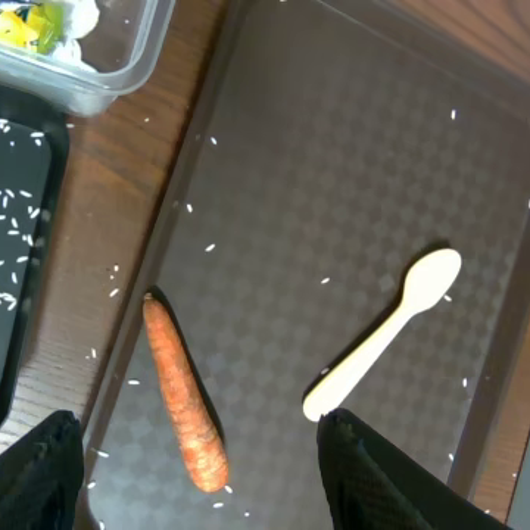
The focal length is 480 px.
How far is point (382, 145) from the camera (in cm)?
34.2
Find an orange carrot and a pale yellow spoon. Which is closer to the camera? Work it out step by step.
Orange carrot: pixel (198, 435), depth ≈ 29.2 cm
Pale yellow spoon: pixel (433, 273), depth ≈ 35.5 cm
Comparison: 29.2 < 35.5
Closer: orange carrot
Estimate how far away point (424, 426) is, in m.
0.36
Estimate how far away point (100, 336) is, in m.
0.30
